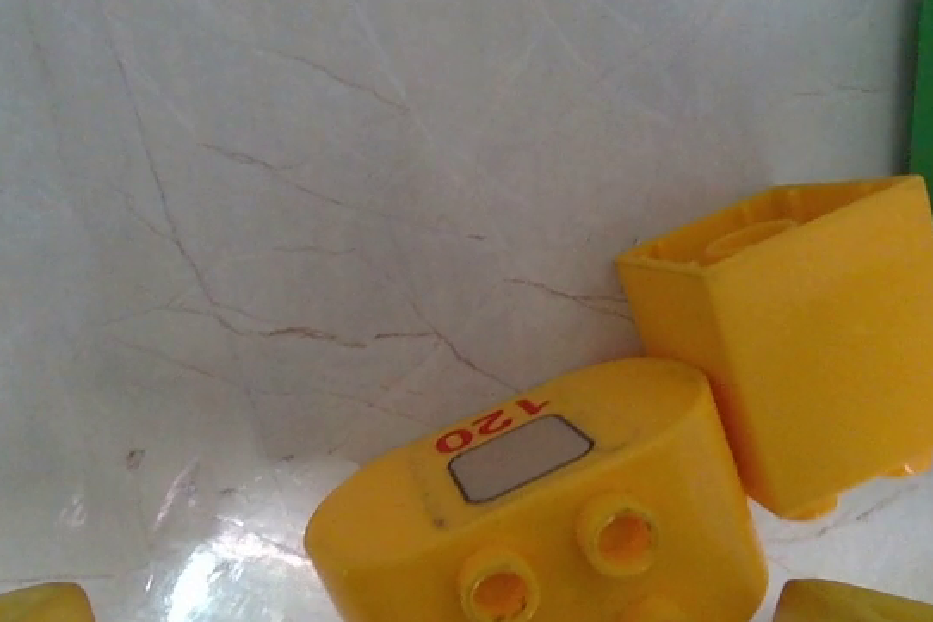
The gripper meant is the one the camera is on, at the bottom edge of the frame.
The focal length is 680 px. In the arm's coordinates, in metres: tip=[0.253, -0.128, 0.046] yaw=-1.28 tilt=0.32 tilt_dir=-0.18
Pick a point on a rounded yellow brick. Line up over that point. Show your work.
Rounded yellow brick: at (531, 595)
Going straight down, the gripper lands at: (431, 620)
Offset right in the picture ≈ 0.010 m
Offset up in the picture ≈ 0.009 m
Picture right, in the arm's axes = (cos(yaw), sin(yaw)) = (cos(-1.28), sin(-1.28)) = (0.287, -0.958)
Picture up, in the arm's axes = (-sin(yaw), cos(yaw)) = (0.958, 0.287)
Move = offset right × picture right + offset up × picture up = 0.010 × (0.287, -0.958) + 0.009 × (0.958, 0.287) = (0.011, -0.007) m
Target = tip + move = (0.253, -0.128) + (0.011, -0.007) = (0.264, -0.135) m
Length of the move = √(0.011² + (-0.007)²) = 0.013 m
Lined up to begin with (within 0.02 m)? 0.013 < 0.02, so yes
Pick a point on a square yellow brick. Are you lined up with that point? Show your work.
Square yellow brick: at (806, 345)
Going straight down, the gripper lands at: (431, 620)
Offset right in the picture ≈ 0.050 m
Offset up in the picture ≈ 0.037 m
Picture right, in the arm's axes = (cos(yaw), sin(yaw)) = (cos(-1.28), sin(-1.28)) = (0.287, -0.958)
Picture up, in the arm's axes = (-sin(yaw), cos(yaw)) = (0.958, 0.287)
Move = offset right × picture right + offset up × picture up = 0.050 × (0.287, -0.958) + 0.037 × (0.958, 0.287) = (0.050, -0.037) m
Target = tip + move = (0.253, -0.128) + (0.050, -0.037) = (0.303, -0.165) m
Length of the move = √(0.050² + (-0.037)²) = 0.062 m
Lined up (within 0.02 m)? 0.062 ≥ 0.02, so no
